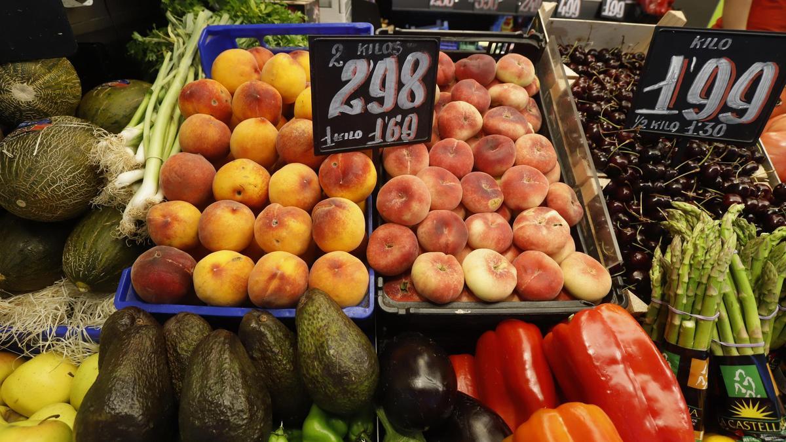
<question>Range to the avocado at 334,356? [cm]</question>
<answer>~46.4 centimeters.</answer>
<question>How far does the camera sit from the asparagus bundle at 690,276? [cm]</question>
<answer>~56.7 centimeters.</answer>
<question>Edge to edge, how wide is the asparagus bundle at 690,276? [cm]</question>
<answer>~8.3 centimeters.</answer>
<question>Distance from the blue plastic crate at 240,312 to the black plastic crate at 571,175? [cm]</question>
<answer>~50.9 centimeters.</answer>
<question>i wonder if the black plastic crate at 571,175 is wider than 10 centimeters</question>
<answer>Yes.</answer>
